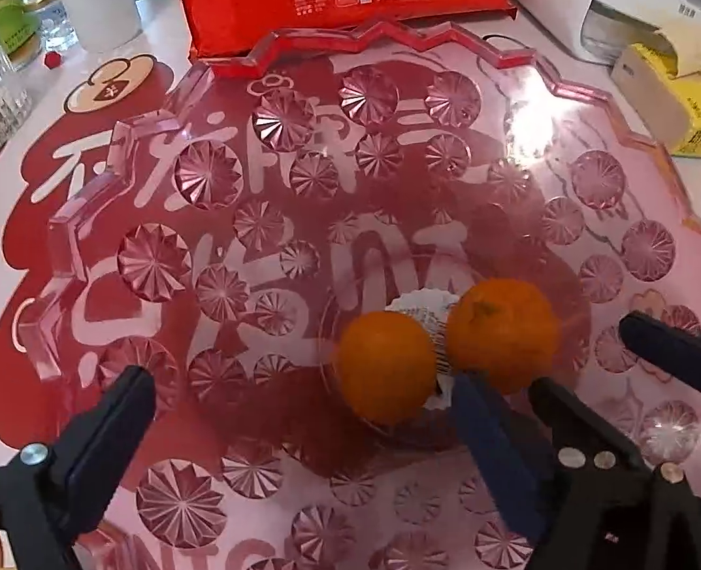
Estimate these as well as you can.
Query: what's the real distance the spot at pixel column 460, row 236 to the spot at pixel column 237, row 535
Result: About 6.5 in apart.
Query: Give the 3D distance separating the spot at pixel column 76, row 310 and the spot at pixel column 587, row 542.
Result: I'd say 5.5 in.
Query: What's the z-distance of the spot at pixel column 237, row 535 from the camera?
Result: I'd estimate 4.7 in.
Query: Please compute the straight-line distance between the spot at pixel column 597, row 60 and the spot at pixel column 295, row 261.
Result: The distance is about 13.7 in.
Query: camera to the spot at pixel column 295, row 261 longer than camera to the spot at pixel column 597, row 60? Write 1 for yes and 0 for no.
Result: 0
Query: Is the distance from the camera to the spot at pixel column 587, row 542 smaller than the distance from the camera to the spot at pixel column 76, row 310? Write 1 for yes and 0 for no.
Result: 1
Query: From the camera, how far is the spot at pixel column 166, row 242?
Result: It's roughly 5.3 in from the lens.
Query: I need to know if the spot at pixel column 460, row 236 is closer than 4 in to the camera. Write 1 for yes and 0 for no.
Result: 0
